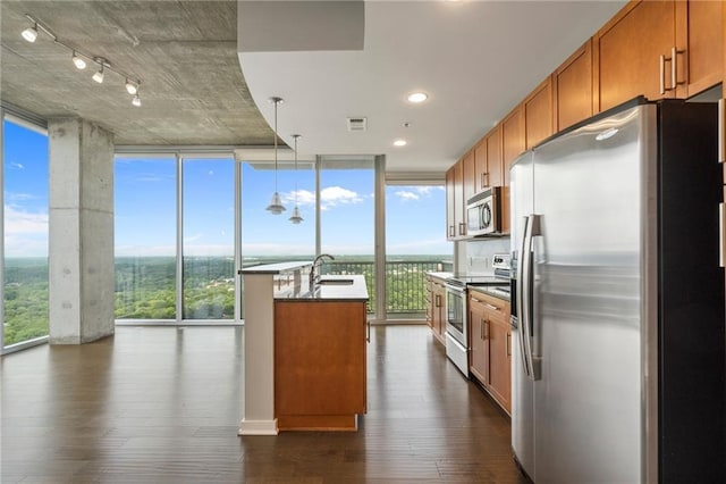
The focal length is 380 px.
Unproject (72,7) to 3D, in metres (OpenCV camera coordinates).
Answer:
(-2.09, -1.69, 2.70)

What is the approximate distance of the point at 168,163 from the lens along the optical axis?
20.0 ft

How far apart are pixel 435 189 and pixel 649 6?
15.7 ft

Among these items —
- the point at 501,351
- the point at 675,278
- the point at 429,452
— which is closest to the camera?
the point at 675,278

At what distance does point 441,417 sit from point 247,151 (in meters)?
4.86

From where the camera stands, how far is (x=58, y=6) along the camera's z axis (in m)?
2.68

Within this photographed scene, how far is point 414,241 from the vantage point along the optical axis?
648 cm

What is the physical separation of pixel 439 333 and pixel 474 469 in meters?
2.73

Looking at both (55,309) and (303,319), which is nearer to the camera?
(303,319)

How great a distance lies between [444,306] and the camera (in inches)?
181

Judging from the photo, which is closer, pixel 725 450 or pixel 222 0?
pixel 725 450

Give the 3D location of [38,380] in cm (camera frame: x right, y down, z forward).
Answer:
(-310, 131, 358)

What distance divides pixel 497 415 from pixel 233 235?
4711mm

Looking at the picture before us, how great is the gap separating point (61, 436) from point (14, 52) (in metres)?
3.31

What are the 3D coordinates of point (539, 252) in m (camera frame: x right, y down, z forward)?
(0.84, 0.05, 1.78)

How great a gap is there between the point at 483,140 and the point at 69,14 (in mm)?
3888

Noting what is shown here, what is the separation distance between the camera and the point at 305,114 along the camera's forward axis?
3.65 meters

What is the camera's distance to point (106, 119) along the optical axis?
4988 mm

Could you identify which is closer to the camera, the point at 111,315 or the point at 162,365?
the point at 162,365

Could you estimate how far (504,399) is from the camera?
8.96 feet

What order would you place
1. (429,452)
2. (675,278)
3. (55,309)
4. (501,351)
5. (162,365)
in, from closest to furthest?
1. (675,278)
2. (429,452)
3. (501,351)
4. (162,365)
5. (55,309)

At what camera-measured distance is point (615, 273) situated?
137cm

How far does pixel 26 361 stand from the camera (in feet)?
13.7
